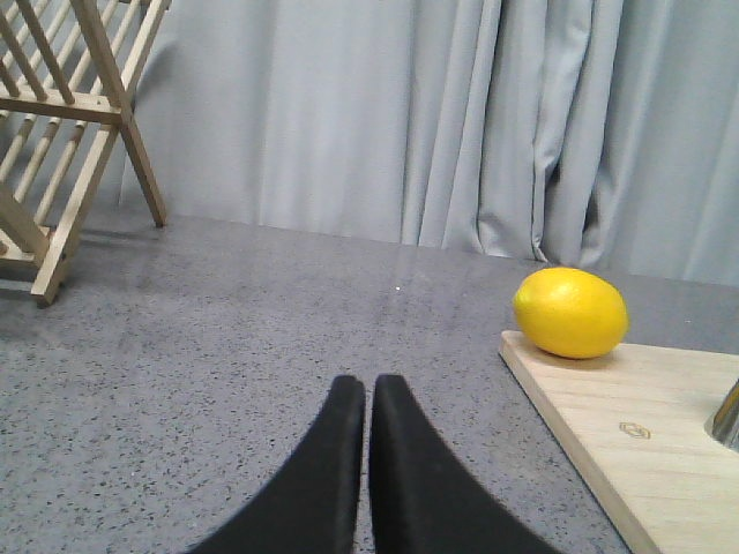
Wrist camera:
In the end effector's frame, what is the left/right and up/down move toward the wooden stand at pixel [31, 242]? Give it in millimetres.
left: 243 and down: 68
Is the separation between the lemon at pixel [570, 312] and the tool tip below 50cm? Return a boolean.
true
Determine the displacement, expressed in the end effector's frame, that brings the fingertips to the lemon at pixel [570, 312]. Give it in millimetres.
right: 140, down: 101 and forward: 250
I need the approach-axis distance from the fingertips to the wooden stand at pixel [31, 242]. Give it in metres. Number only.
0.302
